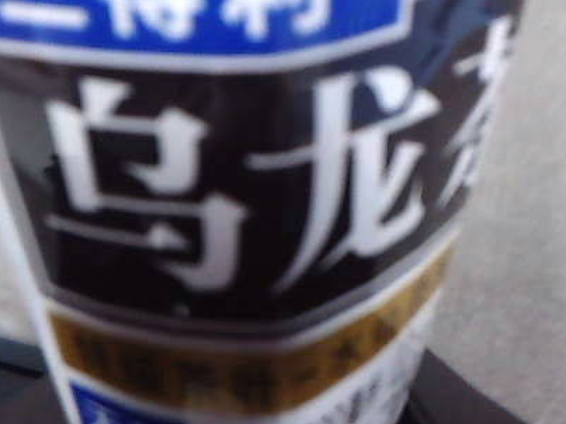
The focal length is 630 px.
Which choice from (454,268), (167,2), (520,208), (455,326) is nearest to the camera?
(167,2)

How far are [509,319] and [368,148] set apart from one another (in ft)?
0.83

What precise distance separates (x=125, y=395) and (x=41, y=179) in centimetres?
2.4

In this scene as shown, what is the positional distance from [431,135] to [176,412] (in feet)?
0.12

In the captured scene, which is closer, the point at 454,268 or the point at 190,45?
the point at 190,45

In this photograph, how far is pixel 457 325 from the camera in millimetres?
283

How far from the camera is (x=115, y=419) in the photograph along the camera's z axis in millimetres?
68

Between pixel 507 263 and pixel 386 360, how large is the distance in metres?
0.25

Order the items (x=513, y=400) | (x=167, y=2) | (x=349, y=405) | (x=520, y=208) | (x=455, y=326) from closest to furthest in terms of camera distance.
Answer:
(x=167, y=2) → (x=349, y=405) → (x=513, y=400) → (x=455, y=326) → (x=520, y=208)

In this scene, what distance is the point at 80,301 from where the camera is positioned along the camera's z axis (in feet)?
0.20

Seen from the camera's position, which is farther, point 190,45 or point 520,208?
point 520,208

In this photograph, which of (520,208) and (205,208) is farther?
(520,208)

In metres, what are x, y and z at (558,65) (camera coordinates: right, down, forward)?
(0.177, -0.095, 0.415)

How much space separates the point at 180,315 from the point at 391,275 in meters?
0.02

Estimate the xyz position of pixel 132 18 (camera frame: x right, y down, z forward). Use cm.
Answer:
(-1.1, -1.5, 4.7)

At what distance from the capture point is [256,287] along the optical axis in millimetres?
57

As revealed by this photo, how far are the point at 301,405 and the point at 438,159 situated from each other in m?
0.03

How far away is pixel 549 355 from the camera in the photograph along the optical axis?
27.4cm

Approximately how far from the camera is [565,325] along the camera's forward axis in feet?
0.93

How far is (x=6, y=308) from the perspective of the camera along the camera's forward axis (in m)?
0.29

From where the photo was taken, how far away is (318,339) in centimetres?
6.3

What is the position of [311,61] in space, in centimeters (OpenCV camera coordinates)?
(0.2, -1.2, 5.0)

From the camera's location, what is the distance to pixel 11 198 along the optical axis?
5.9 cm
